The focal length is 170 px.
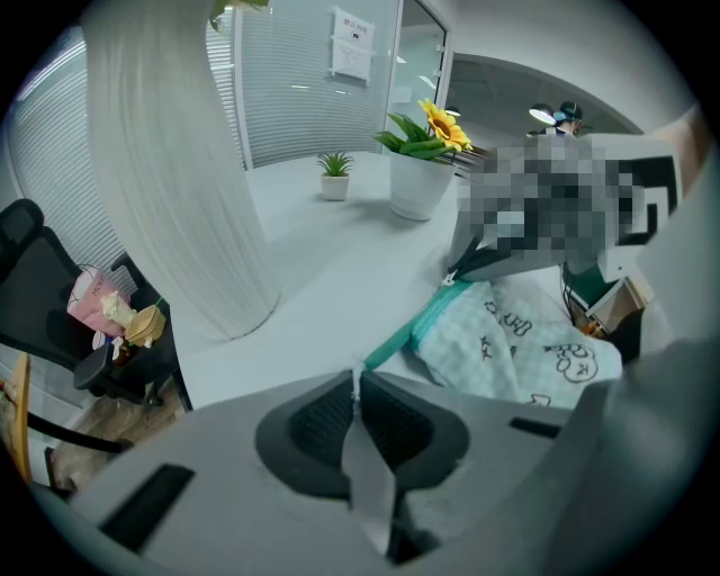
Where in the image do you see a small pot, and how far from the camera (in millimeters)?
(334, 187), 274 millimeters

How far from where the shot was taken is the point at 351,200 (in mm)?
303

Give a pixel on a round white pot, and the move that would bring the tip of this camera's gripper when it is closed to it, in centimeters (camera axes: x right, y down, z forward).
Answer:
(417, 185), offset (7.6, -20.0, 10.2)

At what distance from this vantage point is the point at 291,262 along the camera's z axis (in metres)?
0.18

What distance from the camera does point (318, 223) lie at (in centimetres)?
23.6

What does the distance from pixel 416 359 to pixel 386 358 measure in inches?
0.88

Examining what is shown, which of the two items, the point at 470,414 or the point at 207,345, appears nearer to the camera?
the point at 470,414

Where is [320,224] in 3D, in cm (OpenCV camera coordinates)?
(-5.6, -9.2, 23.4)

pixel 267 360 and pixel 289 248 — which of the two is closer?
pixel 267 360

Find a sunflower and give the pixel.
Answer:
[441, 125]

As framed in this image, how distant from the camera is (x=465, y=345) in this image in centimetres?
9.6

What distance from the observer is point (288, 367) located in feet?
0.35

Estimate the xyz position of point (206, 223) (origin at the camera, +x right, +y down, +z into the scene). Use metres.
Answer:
(-0.075, -0.032, 0.064)

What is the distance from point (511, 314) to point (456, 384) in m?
0.08

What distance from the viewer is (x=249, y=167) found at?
680 millimetres

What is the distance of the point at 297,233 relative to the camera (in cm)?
21.5

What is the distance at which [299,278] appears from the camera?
16.1 cm

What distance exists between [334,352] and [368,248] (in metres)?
0.13

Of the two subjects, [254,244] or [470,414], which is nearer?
[470,414]

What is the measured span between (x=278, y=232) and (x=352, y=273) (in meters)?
0.13

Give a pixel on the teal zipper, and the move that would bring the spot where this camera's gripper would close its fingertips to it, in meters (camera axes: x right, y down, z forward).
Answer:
(406, 335), offset (0.028, -0.018, 0.012)
